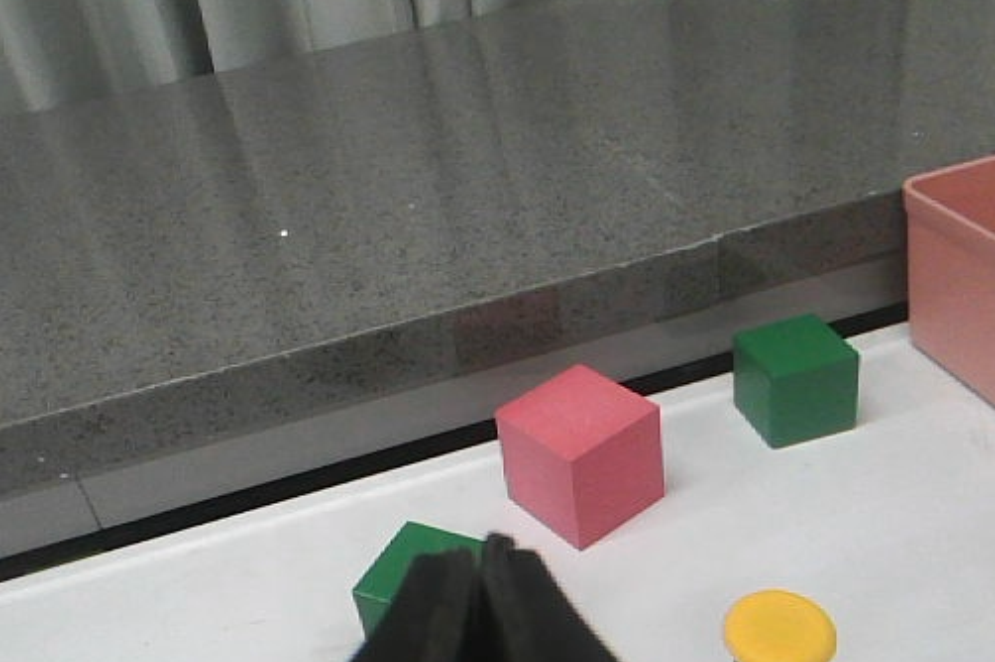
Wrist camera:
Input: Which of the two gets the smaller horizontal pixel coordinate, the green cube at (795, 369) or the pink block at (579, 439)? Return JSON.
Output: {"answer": "the pink block"}
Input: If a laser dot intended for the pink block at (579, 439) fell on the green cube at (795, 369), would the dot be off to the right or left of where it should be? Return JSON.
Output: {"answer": "right"}
